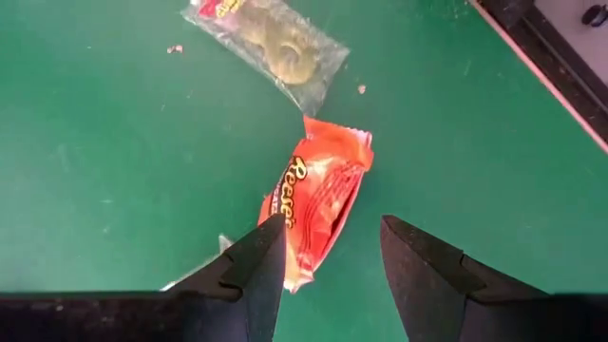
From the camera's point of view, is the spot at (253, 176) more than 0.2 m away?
no
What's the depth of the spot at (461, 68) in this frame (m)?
0.156
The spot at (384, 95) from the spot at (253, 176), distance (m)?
0.077
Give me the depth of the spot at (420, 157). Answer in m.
0.157
